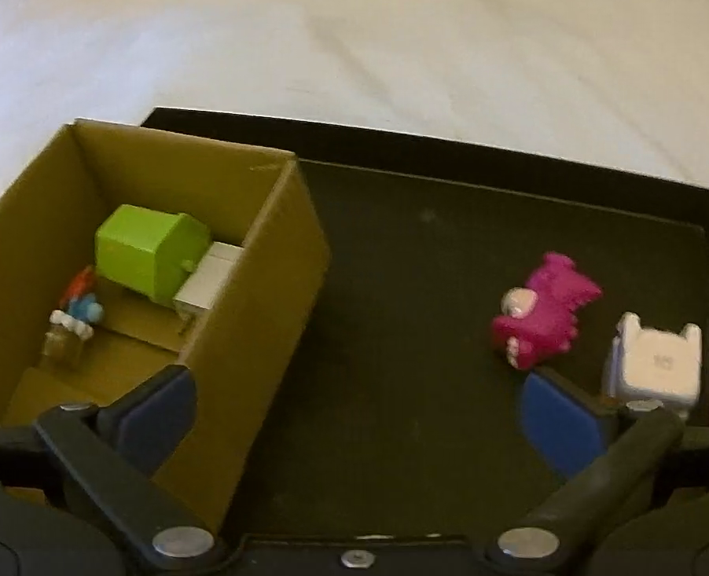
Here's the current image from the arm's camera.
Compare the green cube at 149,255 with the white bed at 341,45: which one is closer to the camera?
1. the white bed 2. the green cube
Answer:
2
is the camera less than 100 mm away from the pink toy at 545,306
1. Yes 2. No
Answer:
2
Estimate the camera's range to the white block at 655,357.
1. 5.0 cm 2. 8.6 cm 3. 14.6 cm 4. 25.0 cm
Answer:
4
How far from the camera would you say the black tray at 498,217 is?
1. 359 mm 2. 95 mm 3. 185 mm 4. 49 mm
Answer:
1
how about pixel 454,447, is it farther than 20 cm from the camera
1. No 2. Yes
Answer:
2
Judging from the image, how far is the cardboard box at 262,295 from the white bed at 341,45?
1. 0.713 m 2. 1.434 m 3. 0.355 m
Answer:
3
